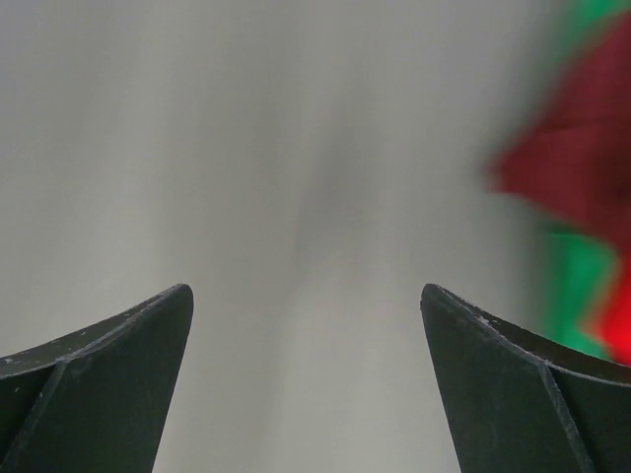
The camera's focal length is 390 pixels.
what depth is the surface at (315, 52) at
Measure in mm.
285
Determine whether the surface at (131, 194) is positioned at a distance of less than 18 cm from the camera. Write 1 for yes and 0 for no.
0
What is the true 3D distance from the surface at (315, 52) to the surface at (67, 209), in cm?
22.3
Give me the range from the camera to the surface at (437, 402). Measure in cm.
28.9
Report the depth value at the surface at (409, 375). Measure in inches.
11.4
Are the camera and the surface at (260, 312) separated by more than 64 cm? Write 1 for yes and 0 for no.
0
